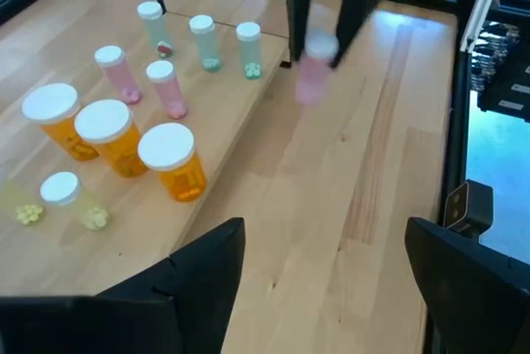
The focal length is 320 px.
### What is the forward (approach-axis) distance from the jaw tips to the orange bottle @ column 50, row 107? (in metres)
0.19 metres

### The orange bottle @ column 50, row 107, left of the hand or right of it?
left

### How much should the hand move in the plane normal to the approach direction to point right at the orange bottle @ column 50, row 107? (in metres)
0.23 metres to the left / 0.02 metres up

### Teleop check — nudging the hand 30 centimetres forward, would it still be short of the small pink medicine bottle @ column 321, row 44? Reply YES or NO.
NO

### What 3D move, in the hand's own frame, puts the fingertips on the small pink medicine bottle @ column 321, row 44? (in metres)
0.01 metres to the right / 0.07 metres up / 0.15 metres forward

